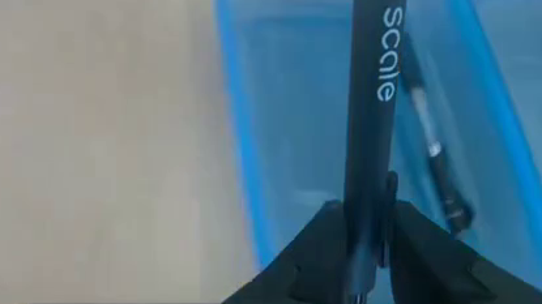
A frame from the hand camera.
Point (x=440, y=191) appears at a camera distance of 22.6 cm.
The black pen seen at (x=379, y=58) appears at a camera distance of 8.2 cm.
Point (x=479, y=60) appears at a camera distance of 22.4 cm.
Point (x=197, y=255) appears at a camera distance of 20.0 cm.
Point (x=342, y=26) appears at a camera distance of 25.7 cm.
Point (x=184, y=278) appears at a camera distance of 19.5 cm.
